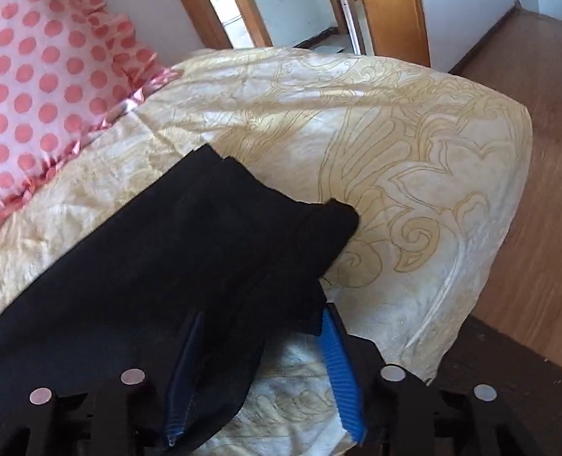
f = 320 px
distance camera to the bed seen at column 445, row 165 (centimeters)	16
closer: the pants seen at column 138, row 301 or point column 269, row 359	point column 269, row 359
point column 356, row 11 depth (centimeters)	121
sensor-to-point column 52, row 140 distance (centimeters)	34
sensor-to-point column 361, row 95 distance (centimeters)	22
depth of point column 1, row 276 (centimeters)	24
